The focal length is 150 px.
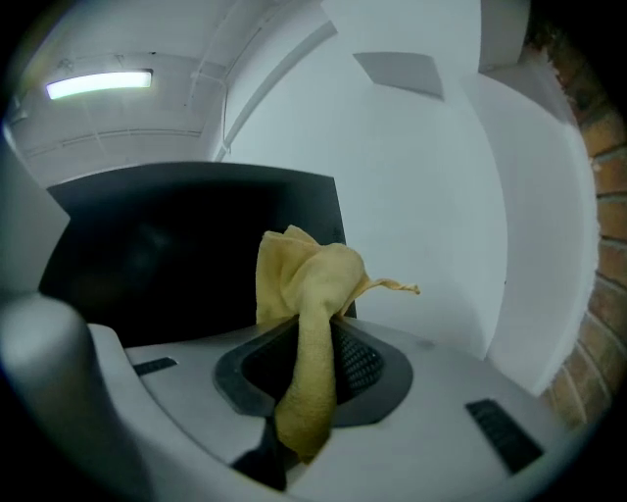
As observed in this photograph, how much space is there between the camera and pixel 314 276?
4.38 inches

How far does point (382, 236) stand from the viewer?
1.348 ft

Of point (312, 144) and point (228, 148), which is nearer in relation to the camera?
point (312, 144)

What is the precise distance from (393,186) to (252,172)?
381mm

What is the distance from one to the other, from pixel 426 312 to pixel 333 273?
0.406 meters

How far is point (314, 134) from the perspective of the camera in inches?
20.20

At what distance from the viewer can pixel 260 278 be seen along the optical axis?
0.116 meters

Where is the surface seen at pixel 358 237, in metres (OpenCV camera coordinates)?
(0.139, -0.028, 0.468)

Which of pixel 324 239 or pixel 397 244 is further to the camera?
pixel 397 244

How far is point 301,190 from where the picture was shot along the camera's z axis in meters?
0.158

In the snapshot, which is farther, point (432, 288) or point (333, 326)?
point (432, 288)

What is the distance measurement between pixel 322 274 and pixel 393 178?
0.390m

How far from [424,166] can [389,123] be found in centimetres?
17.2

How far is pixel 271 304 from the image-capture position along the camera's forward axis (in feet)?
0.377

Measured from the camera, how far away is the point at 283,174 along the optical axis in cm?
14.4

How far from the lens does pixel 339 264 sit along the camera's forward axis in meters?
0.118

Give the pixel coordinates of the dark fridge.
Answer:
[176,255]

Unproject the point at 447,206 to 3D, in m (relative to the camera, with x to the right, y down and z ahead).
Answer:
(0.321, -0.097, 0.283)

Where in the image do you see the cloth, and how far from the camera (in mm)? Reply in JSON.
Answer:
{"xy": [304, 294], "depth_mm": 105}
